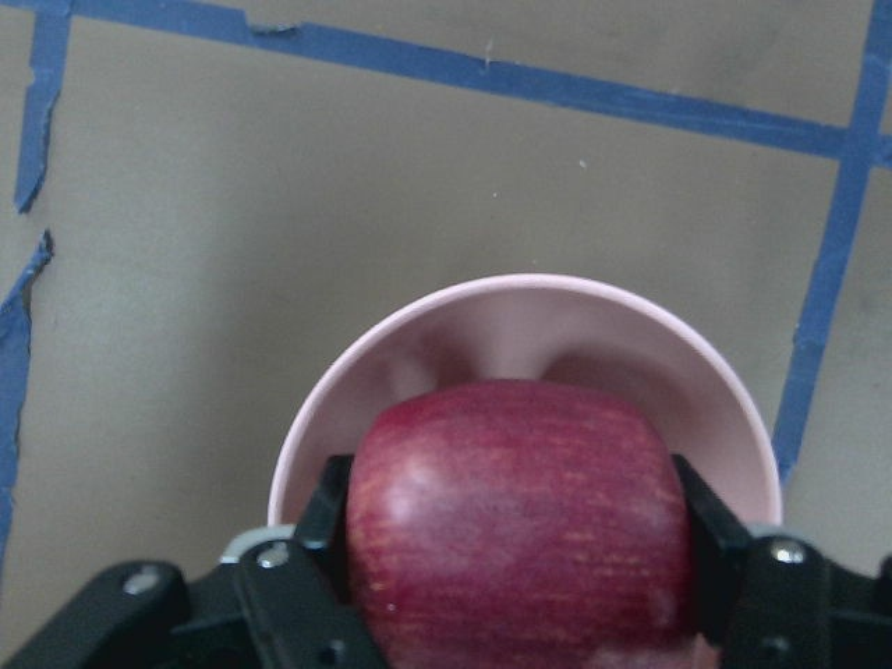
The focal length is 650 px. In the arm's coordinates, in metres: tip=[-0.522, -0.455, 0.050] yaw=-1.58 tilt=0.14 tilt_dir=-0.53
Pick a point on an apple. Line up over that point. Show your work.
Apple: at (519, 533)
Going straight down, the gripper lands at: (504, 490)
Gap right in the picture ≈ -0.001 m
Gap up in the picture ≈ 0.005 m (measured parallel to the ground, though from here the point appears below the landing spot)
Picture right, in the arm's axes = (cos(yaw), sin(yaw)) = (cos(-1.58), sin(-1.58)) = (-0.009, -1.000)
Picture up, in the arm's axes = (-sin(yaw), cos(yaw)) = (1.000, -0.009)
Move = gap right × picture right + gap up × picture up = -0.001 × (-0.009, -1.000) + 0.005 × (1.000, -0.009) = (0.005, 0.001) m
New position = tip + move = (-0.522, -0.455) + (0.005, 0.001) = (-0.517, -0.454) m
Length of the move = √(0.005² + 0.001²) = 0.005 m
Lined up before the move (within 0.02 m)? 0.005 < 0.02, so yes
